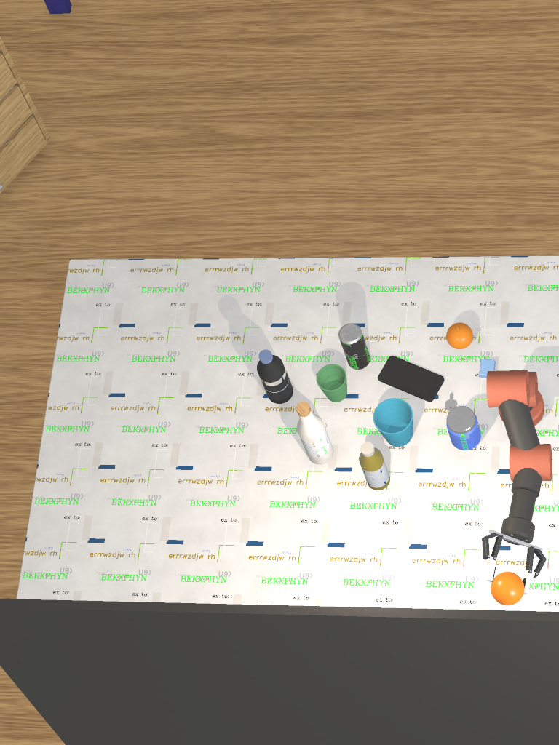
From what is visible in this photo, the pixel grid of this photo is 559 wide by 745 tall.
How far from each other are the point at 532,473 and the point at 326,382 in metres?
0.643

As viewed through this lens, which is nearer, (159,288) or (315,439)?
(315,439)

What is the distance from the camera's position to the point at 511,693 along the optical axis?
5.152m

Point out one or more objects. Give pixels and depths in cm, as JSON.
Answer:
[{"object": "jar", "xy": [463, 428], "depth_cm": 526.9}, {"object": "bottle", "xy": [373, 467], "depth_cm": 524.5}]

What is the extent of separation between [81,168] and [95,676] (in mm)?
1890

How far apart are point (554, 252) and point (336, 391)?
1.158 meters

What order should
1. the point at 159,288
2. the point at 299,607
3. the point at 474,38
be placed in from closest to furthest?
the point at 299,607 → the point at 159,288 → the point at 474,38

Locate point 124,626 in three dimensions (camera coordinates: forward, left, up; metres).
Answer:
(5.010, 0.323, -0.529)

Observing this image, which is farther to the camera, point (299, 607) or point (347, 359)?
point (347, 359)

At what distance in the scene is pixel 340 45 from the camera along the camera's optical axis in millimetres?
6759

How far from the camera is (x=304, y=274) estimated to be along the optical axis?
563.8 centimetres

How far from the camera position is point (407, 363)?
5.470 metres

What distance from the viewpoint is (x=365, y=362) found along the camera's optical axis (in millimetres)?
5476

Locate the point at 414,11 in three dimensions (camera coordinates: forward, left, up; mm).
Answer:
(6765, -380, 1018)

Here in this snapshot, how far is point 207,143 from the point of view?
669.0cm

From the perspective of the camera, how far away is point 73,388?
5613mm

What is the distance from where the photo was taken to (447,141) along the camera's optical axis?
21.478 ft

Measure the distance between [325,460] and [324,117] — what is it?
5.109 ft
